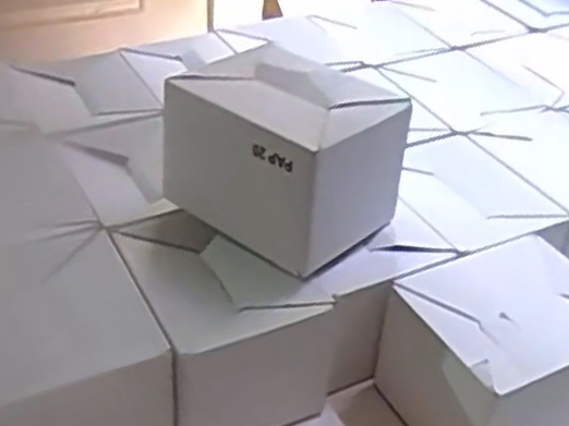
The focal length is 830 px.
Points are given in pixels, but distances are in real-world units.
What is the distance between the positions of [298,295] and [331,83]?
0.130 meters

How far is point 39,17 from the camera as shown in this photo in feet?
7.451

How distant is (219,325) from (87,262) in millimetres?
97

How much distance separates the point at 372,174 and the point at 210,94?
105mm

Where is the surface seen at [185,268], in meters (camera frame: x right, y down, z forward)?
(-0.059, 0.033, 0.501)

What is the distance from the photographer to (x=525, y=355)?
440 millimetres

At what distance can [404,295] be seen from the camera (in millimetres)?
480

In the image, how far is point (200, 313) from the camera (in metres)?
0.465

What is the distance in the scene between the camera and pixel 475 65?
0.724 m

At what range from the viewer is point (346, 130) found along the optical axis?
0.443 metres

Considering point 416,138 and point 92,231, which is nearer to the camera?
point 92,231

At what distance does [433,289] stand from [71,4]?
2.000 meters

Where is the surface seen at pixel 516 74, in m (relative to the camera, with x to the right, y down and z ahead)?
(0.205, -0.123, 0.727)

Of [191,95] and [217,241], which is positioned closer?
[191,95]

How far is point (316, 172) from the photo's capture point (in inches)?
16.88

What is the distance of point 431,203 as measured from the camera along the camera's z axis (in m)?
0.545

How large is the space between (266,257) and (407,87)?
0.873ft

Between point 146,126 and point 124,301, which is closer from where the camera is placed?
point 124,301

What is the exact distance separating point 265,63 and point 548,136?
24.6cm

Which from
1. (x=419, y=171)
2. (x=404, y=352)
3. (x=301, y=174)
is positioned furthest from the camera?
(x=419, y=171)

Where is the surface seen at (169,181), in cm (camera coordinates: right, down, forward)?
(-7.4, -2.1, 53.5)

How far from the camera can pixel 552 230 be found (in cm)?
54.4

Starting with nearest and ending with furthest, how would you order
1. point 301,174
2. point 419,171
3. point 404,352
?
point 301,174, point 404,352, point 419,171
